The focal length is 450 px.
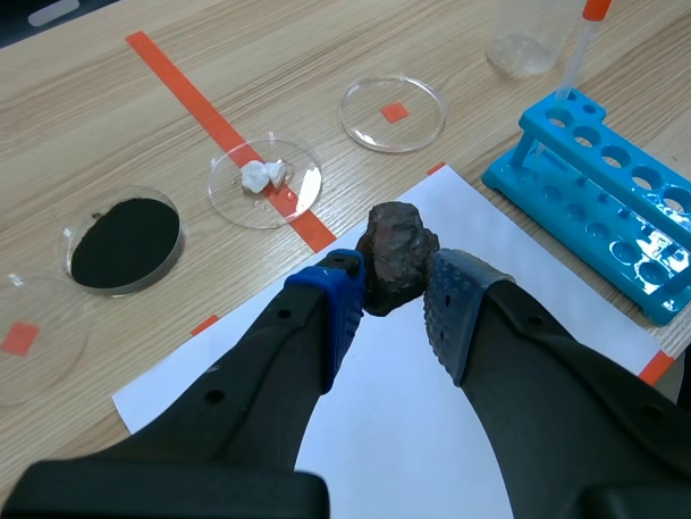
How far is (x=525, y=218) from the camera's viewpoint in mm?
341

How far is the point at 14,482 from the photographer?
251 millimetres

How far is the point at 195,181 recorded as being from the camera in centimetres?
35.8

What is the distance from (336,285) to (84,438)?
0.234 metres

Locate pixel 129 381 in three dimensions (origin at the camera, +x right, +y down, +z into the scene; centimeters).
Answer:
(-13.6, 7.7, 28.0)

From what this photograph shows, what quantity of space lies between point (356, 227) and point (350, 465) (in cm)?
16.5

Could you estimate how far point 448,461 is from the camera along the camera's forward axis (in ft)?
0.844

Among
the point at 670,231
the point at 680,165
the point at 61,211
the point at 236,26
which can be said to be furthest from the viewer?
the point at 236,26

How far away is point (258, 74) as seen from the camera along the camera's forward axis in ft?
1.380

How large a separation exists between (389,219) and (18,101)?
42.9 centimetres

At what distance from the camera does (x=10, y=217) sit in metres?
0.340

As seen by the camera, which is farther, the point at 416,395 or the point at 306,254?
the point at 306,254

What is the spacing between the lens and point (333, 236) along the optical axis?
33.3cm

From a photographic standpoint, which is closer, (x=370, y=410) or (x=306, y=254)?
(x=370, y=410)

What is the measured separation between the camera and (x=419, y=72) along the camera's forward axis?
16.68 inches

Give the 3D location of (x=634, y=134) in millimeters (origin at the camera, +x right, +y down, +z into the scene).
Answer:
(252, -109, 386)

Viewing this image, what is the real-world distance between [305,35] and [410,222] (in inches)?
15.25

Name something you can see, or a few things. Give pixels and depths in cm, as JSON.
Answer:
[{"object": "dark brown mineral", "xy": [397, 254], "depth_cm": 13.4}]
